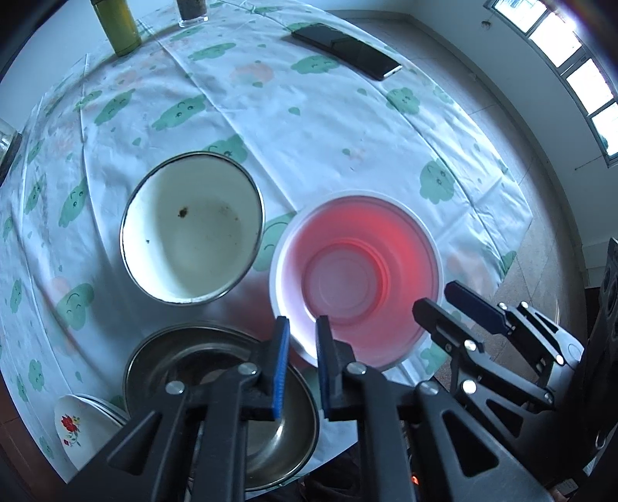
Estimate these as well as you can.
* **depth reading for the pink bowl at (359, 278):** 19 centimeters
* **the spot at (426, 162) camera range:** 21 centimeters
* **camera range gap the spot at (353, 427) over the spot at (344, 195):** 4 centimeters
* **depth at the spot at (267, 155):** 20 centimeters
* **distance from camera to the spot at (237, 180):** 15 centimeters
* **lens-to-spot at (269, 204) distance:** 19 centimeters
